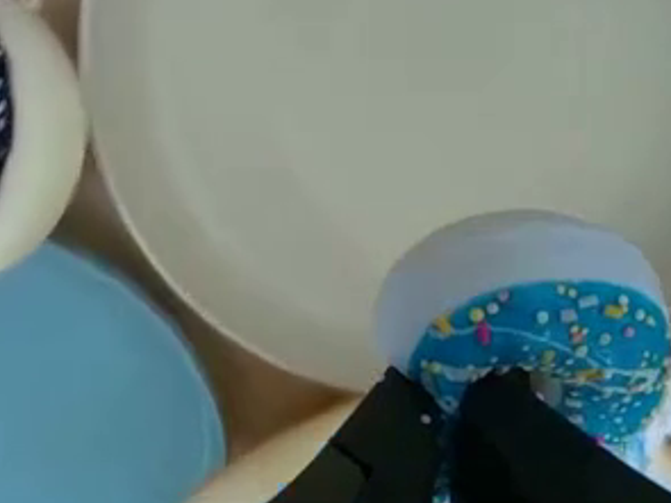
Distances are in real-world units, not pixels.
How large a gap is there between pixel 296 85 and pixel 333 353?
0.087 m

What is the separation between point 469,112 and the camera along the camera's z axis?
22.1 cm

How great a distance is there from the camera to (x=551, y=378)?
9.6 centimetres

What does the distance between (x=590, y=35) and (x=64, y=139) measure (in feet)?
0.485

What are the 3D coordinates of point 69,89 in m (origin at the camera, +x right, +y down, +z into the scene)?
(-0.069, -0.042, 0.194)

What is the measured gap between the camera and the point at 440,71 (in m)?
0.217

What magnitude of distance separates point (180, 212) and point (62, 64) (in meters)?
0.055

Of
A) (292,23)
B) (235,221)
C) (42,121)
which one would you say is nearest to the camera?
(42,121)

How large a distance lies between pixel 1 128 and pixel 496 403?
149 mm

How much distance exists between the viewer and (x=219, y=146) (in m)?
0.226

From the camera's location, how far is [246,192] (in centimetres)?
23.3

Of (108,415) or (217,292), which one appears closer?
(217,292)

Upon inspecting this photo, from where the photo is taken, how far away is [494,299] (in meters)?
0.091

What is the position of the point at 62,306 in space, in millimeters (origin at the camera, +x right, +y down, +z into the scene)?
(-94, 19, 258)

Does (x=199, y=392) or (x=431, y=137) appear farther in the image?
(x=199, y=392)

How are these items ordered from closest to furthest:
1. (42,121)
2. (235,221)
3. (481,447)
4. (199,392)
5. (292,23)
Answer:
(481,447), (42,121), (292,23), (235,221), (199,392)

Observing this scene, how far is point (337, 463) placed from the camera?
70 mm

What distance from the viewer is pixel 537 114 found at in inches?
8.67

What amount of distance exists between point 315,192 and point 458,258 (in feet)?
0.464

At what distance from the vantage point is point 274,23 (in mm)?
212

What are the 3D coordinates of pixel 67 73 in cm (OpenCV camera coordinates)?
(-6.9, -4.6, 19.5)

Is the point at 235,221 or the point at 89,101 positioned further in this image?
the point at 235,221

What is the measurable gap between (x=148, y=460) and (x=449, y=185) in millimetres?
158
